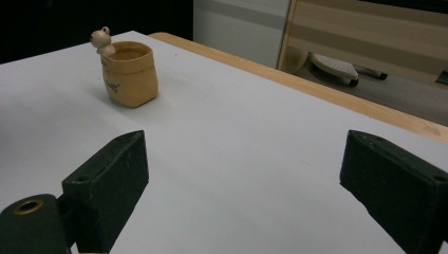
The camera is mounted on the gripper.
Input: check: width of the small tan cup at (129, 76) < 4 cm?
Output: No
Input: Tell me the distance between the camera and the small tan cup at (129, 76). I need it in centimetres. A rough figure will do. Tell me briefly.
Output: Roughly 32 cm from the viewpoint.
Input: What is the longest dimension of the small tan cup at (129, 76)? I need it in centimetres. A rough figure will do. Tell me briefly.
Output: I'd put the small tan cup at (129, 76) at 11 cm.
